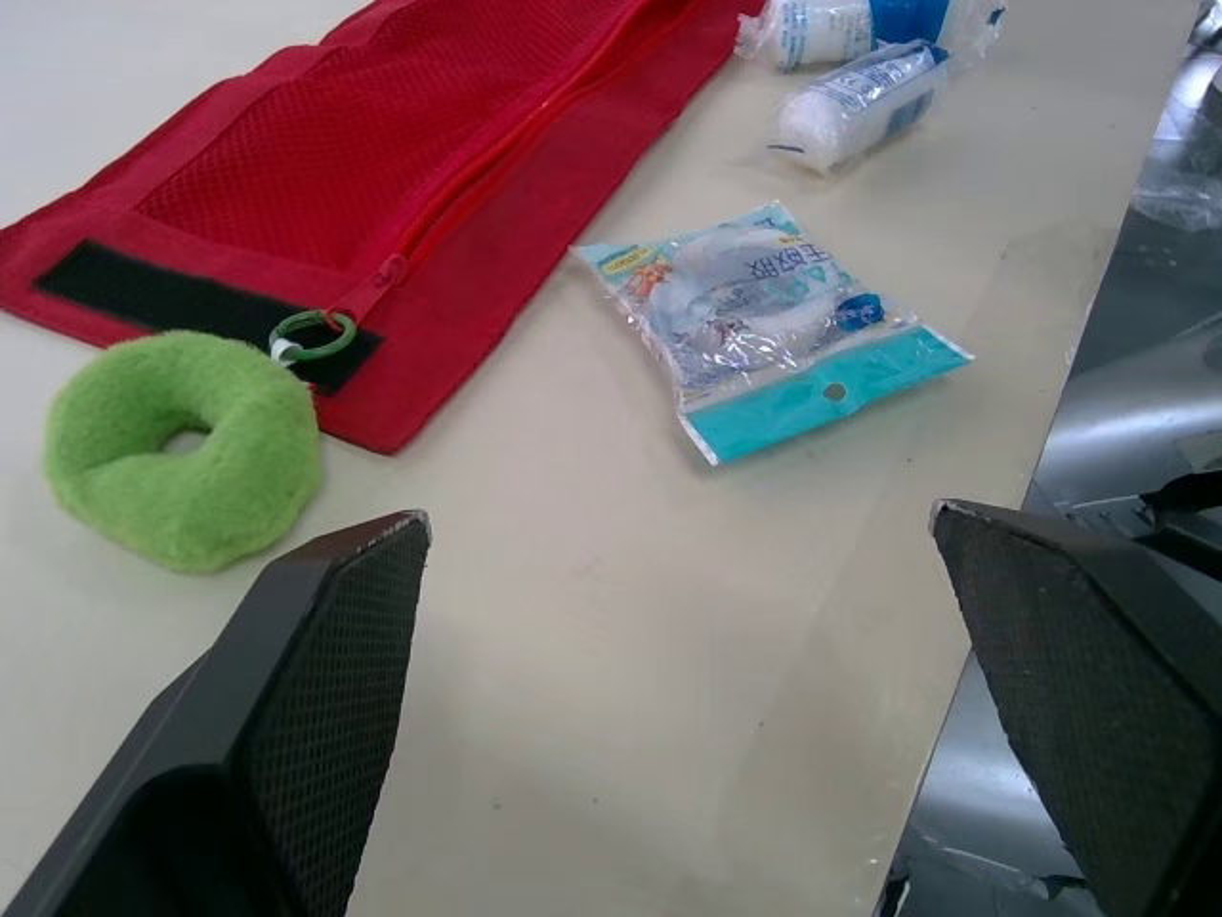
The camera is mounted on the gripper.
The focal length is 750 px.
Suppose two copies of the plastic-wrapped white roll slid sideways at the same speed in opposite directions. Which way, right or left, is the one that exits the photo first going?
a. right
b. left

a. right

Going from the bottom of the image toward the top, which do you get to later: the teal packet at 774,344 or the plastic-wrapped white roll?
a. the teal packet
b. the plastic-wrapped white roll

b. the plastic-wrapped white roll

If a curtain were drawn across the photo starting from the left edge, would the plastic-wrapped white roll be hidden before the centre is?
a. no
b. yes

a. no

